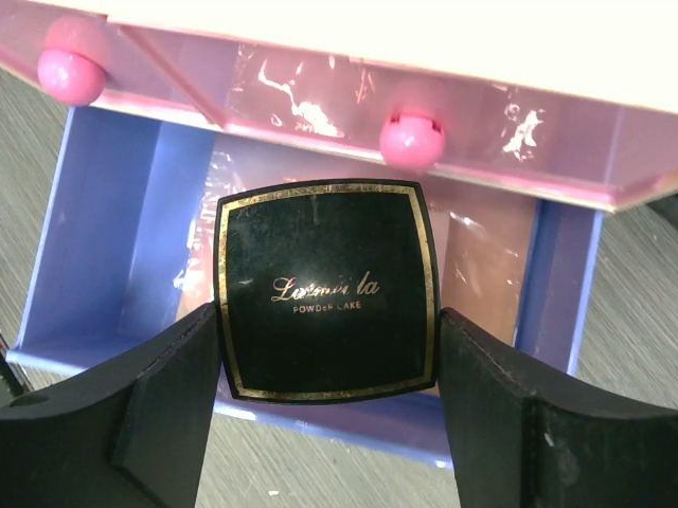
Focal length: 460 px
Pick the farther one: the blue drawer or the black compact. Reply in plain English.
The more distant is the blue drawer.
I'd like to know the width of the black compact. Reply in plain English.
Approximately 65 mm.
